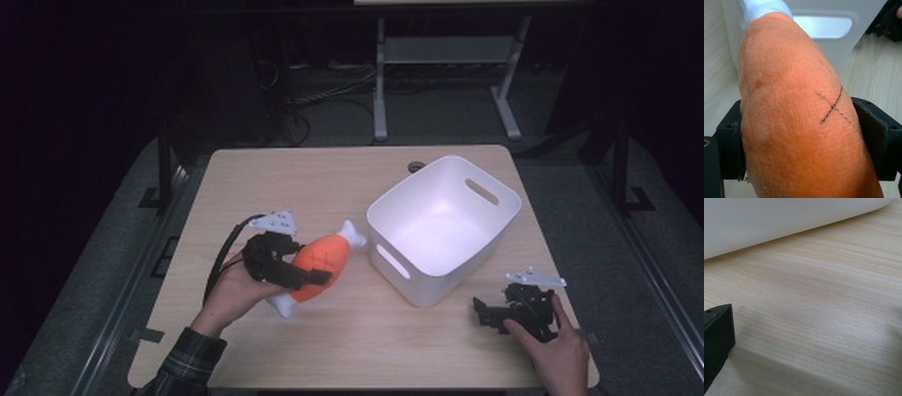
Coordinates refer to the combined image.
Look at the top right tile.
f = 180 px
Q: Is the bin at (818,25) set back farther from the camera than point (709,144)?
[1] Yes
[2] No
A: [1]
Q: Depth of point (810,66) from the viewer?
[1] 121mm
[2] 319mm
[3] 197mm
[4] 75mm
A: [4]
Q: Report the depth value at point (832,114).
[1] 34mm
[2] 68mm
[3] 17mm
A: [2]
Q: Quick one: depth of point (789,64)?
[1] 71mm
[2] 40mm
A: [1]
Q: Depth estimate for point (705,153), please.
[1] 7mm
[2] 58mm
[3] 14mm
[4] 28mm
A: [2]
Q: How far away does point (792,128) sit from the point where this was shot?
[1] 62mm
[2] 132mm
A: [1]
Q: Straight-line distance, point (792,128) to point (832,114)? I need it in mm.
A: 16mm
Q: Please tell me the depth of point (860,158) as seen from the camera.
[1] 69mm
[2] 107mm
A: [1]
